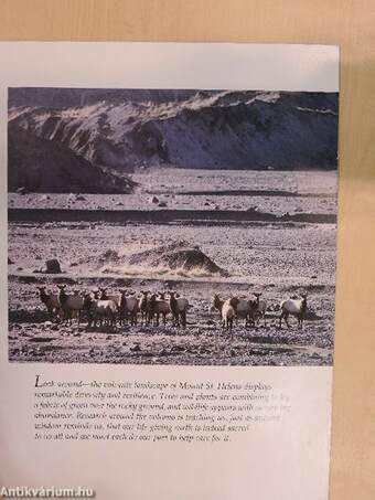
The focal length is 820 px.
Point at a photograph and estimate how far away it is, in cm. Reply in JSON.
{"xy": [170, 226], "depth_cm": 49.6}
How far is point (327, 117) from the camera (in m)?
0.494
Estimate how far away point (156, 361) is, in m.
0.500
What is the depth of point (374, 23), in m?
0.492
